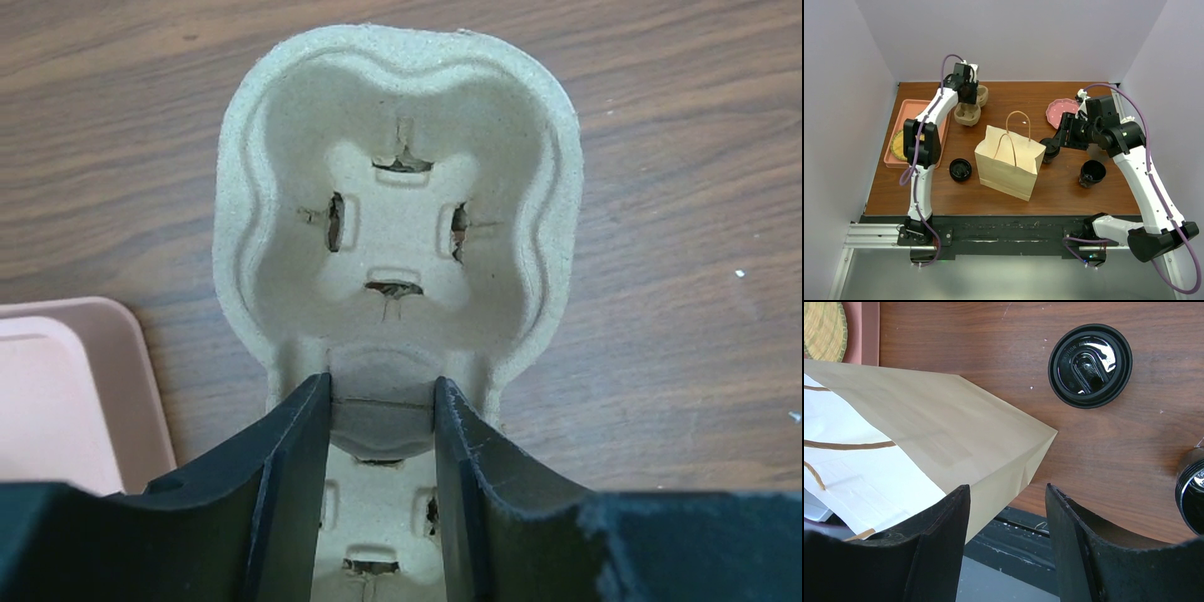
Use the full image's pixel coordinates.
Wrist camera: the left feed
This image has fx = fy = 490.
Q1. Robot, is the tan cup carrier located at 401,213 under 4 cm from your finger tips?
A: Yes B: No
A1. B: No

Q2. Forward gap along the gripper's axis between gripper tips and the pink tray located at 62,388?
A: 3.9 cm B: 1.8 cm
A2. A: 3.9 cm

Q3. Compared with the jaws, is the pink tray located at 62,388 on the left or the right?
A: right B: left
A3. B: left

